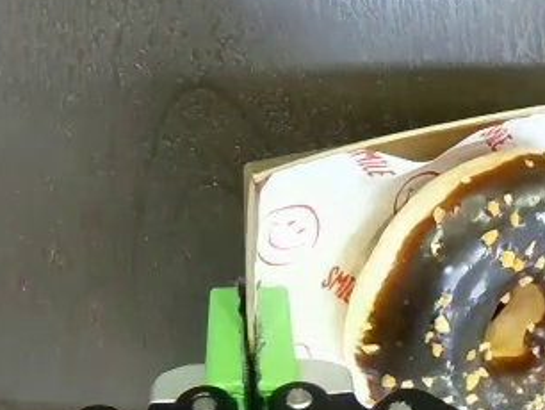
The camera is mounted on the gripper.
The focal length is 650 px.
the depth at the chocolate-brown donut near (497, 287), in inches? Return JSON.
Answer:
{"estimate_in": 6.3}
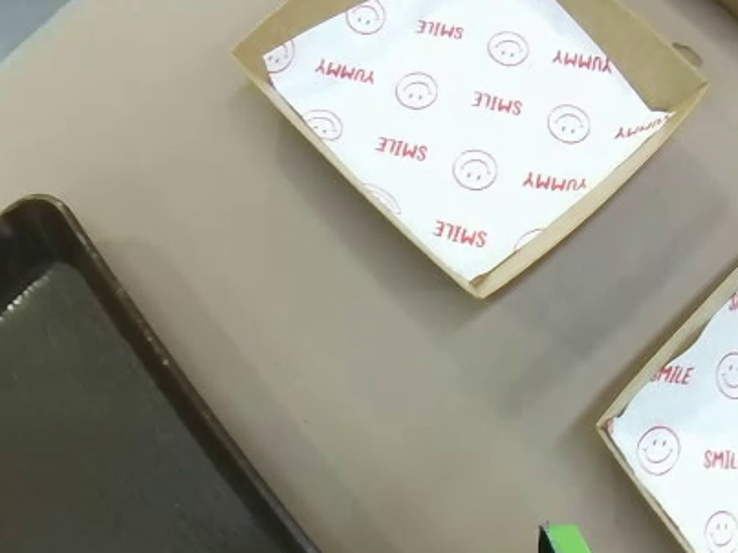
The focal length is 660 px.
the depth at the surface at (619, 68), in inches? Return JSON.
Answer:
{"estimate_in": 10.5}
